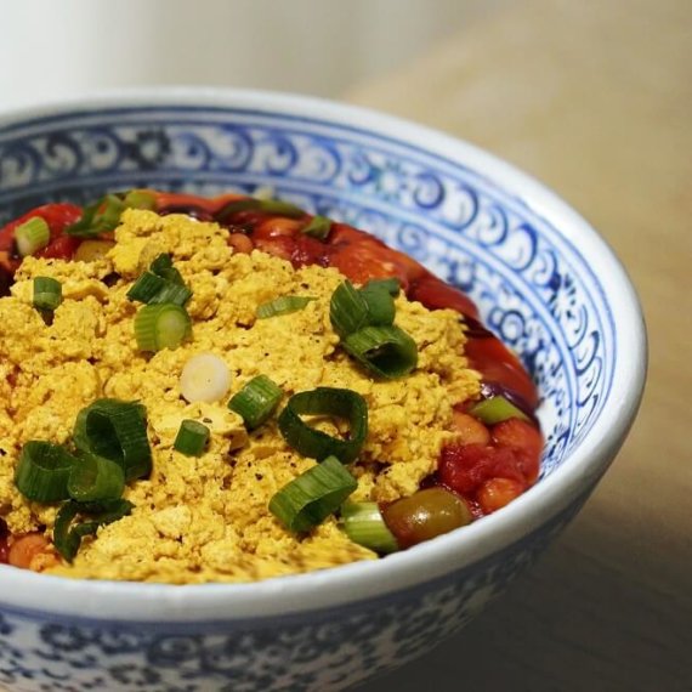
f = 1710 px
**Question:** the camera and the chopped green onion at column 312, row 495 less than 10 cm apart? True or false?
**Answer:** False.

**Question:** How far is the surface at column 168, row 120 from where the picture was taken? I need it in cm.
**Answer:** 46.1 cm.

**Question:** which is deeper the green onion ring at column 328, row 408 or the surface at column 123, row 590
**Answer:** The green onion ring at column 328, row 408.

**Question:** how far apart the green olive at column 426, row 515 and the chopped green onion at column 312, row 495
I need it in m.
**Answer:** 0.025 m.

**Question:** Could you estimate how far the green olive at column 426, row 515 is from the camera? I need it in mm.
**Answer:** 350 mm.

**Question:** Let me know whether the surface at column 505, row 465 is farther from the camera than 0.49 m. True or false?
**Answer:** False.

